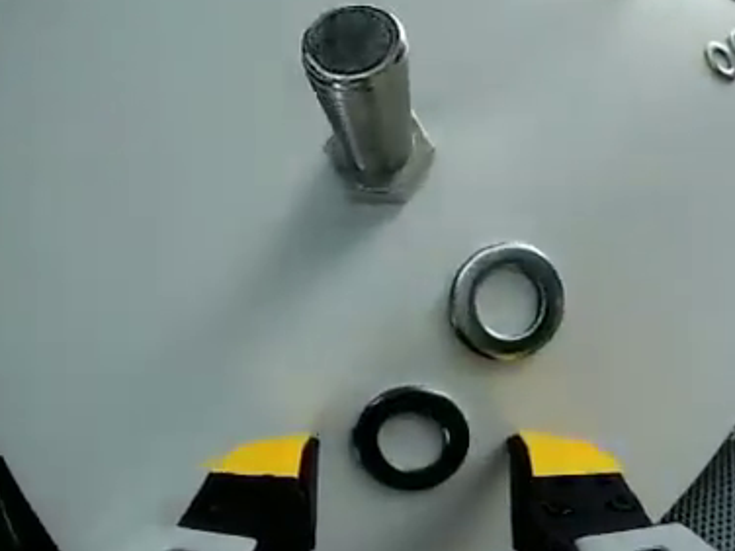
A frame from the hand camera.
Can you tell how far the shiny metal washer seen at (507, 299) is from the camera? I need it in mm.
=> About 127 mm from the camera.
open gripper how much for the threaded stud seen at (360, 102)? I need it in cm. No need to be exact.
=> Approximately 2 cm.
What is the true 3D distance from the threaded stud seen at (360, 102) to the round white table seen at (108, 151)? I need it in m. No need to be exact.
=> That's roughly 0.13 m.
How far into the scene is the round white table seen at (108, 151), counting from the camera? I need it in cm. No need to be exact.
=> It's 13 cm away.
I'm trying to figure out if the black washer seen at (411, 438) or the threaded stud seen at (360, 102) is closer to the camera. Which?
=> The threaded stud is closer.
